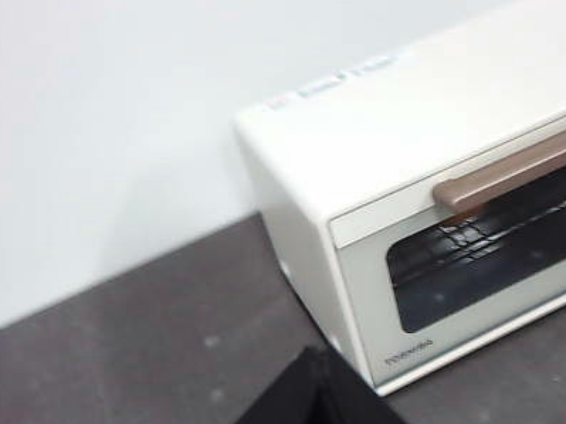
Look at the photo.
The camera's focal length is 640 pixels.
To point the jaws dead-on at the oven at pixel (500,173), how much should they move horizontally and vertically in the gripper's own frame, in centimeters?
right 11.6, down 3.5
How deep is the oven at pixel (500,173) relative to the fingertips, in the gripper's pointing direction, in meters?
0.297
